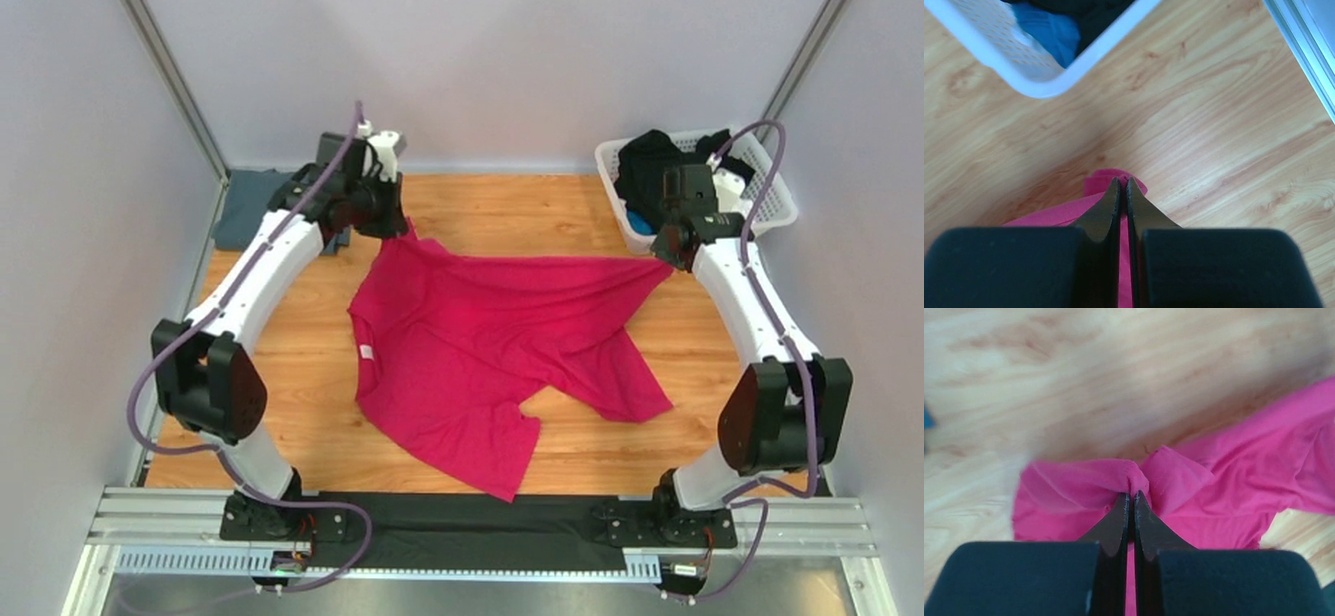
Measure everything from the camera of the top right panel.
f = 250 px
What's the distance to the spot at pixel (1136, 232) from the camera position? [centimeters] about 7.4cm
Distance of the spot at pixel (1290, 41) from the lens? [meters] about 0.291m
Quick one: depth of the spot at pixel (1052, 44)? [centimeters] about 25.0cm
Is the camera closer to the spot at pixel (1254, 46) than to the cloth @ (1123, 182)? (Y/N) N
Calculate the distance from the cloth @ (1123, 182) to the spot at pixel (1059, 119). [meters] about 0.201m
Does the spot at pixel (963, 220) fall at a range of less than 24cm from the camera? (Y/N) N
